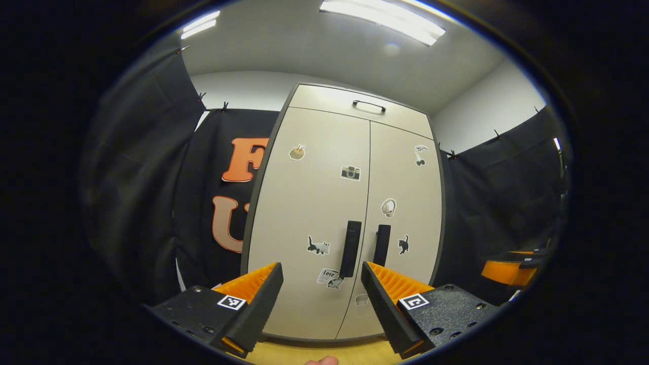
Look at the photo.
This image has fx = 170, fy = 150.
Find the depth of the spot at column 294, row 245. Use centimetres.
33.8 centimetres, roughly.
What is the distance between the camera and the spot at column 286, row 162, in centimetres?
The spot at column 286, row 162 sits about 39.0 centimetres away.
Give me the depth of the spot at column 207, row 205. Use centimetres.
The spot at column 207, row 205 sits about 71.9 centimetres away.
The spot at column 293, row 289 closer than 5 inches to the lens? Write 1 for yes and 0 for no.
0
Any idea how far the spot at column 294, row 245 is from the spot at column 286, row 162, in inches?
That's roughly 8.9 inches.
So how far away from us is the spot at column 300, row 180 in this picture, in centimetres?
38.1 centimetres from the camera.
